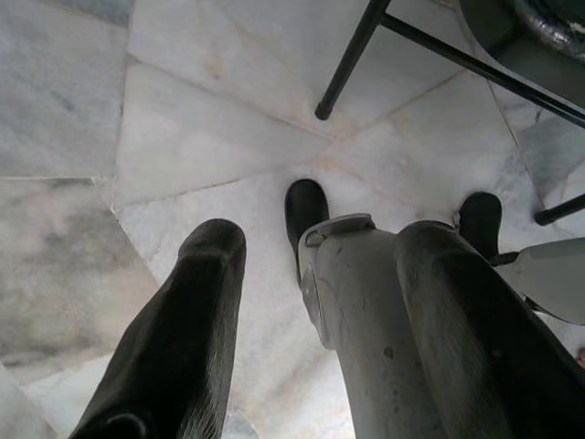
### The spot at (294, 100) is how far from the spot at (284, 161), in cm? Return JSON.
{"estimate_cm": 9.7}

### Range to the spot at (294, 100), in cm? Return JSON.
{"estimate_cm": 59.0}

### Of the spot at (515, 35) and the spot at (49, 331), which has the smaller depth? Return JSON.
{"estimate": "spot at (515, 35)"}

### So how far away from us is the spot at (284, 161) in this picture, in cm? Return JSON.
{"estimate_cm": 60.2}

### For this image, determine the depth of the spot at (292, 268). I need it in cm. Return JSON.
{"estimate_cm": 62.3}

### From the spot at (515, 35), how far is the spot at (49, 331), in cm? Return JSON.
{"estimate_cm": 73.7}

